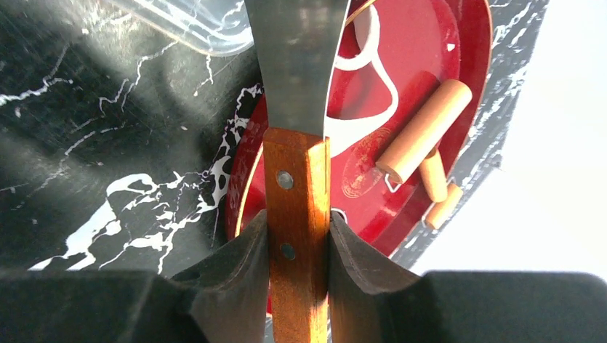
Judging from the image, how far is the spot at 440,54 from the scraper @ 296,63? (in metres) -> 0.23 m
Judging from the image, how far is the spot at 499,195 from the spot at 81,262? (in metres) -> 0.75 m
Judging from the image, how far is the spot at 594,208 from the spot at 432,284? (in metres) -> 0.78 m
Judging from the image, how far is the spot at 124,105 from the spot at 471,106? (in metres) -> 0.32 m
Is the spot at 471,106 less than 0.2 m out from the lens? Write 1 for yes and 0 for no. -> 0
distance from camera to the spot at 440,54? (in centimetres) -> 28 cm
